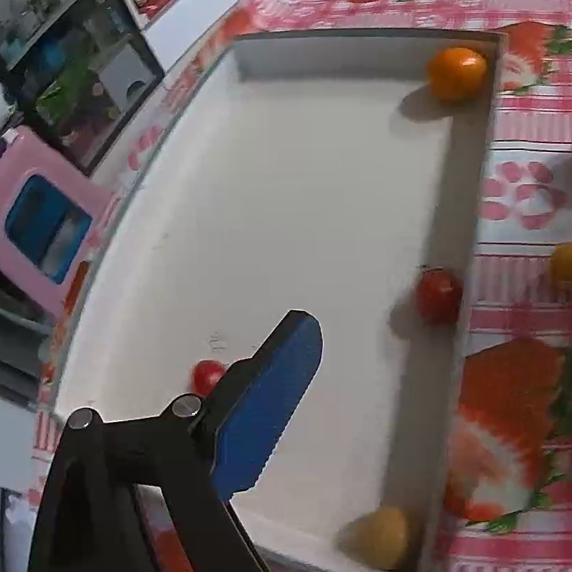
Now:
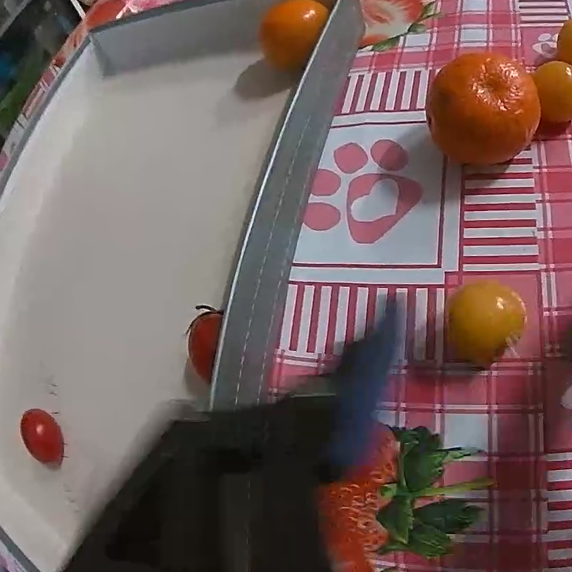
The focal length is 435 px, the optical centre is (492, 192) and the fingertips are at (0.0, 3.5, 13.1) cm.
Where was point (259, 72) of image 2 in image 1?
[421, 99]
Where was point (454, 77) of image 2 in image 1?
out of view
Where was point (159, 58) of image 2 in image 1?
[301, 72]
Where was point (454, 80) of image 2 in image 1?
out of view
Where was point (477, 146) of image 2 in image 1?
out of view
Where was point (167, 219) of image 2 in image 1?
[353, 207]
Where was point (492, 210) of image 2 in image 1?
out of view
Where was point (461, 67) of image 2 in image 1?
out of view
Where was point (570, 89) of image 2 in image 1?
out of view
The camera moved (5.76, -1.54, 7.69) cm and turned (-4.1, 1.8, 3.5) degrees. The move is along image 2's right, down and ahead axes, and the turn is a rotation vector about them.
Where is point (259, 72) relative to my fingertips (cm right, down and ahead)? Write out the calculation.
Match in image 1: (421, 99)
Lens distortion: too large to triangulate
Depth by eye ≈ 19.1 cm
Right of the camera ≈ -11.7 cm
Down from the camera ≈ -6.1 cm
Offset = (right, down, depth) - fingertips = (-11.7, -6.1, 19.1) - (0.0, 3.5, 13.1) = (-11.7, -9.6, 6.0) cm
Between the fingers? no
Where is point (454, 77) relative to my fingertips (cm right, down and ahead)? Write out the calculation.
Match in image 1: out of view, so can't triangulate
Depth by eye ≈ 13.9 cm
Right of the camera = (x - centre x) · depth / focal length = (454 - 492) · 13.9 / 435 = -1.2 cm
Down from the camera = (y - centre y) · depth / focal length = (77 - 192) · 13.9 / 435 = -3.7 cm
Offset = (right, down, depth) - fingertips = (-1.2, -3.7, 13.9) - (0.0, 3.5, 13.1) = (-1.2, -7.2, 0.8) cm
Between the fingers? no
